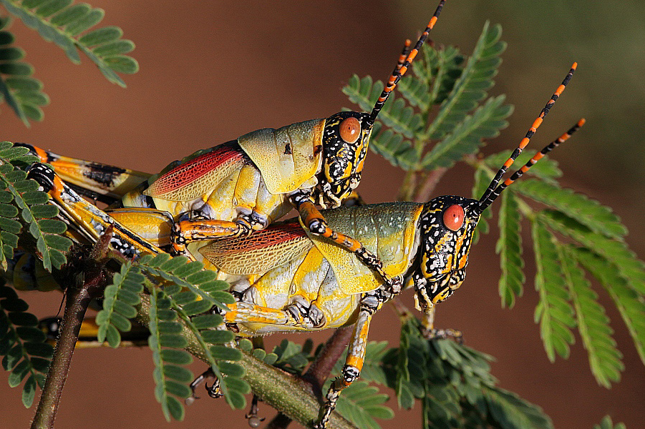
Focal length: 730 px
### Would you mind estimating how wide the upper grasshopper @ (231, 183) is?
I'd say 0.8 centimeters.

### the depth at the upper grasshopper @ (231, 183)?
6.7 centimeters from the camera.

